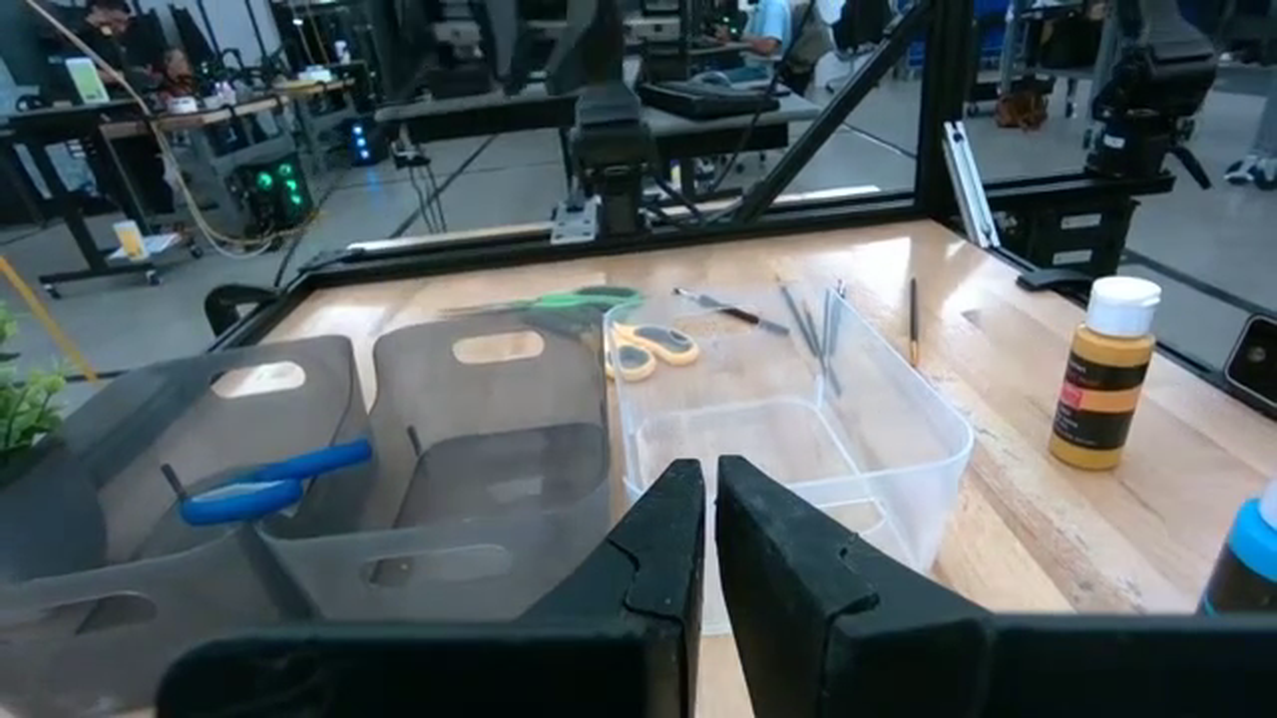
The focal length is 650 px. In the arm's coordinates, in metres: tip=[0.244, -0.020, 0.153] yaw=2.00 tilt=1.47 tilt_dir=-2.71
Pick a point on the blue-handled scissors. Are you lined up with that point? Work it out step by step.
Blue-handled scissors: at (264, 489)
Spot straight below the gripper: below the picture
Error right in the picture ≈ -0.165 m
Error up in the picture ≈ 0.113 m
Picture right, in the arm's axes = (cos(yaw), sin(yaw)) = (cos(2.00), sin(2.00)) = (-0.416, 0.909)
Picture up, in the arm's axes = (-sin(yaw), cos(yaw)) = (-0.909, -0.416)
Move = error right × picture right + error up × picture up = -0.165 × (-0.416, 0.909) + 0.113 × (-0.909, -0.416) = (-0.034, -0.197) m
Goal = tip + move = (0.244, -0.020) + (-0.034, -0.197) = (0.210, -0.217) m
Length of the move = √((-0.034)² + (-0.197)²) = 0.200 m
Lined up (within 0.02 m)? 0.200 ≥ 0.02, so no
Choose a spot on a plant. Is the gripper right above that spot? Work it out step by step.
Plant: at (28, 409)
Spot straight below the gripper: below the picture
Error right in the picture ≈ -0.305 m
Error up in the picture ≈ 0.172 m
Picture right, in the arm's axes = (cos(yaw), sin(yaw)) = (cos(2.00), sin(2.00)) = (-0.416, 0.909)
Picture up, in the arm's axes = (-sin(yaw), cos(yaw)) = (-0.909, -0.416)
Move = error right × picture right + error up × picture up = -0.305 × (-0.416, 0.909) + 0.172 × (-0.909, -0.416) = (-0.029, -0.349) m
Goal = tip + move = (0.244, -0.020) + (-0.029, -0.349) = (0.215, -0.369) m
Length of the move = √((-0.029)² + (-0.349)²) = 0.350 m
Lined up (within 0.02 m)? 0.350 ≥ 0.02, so no
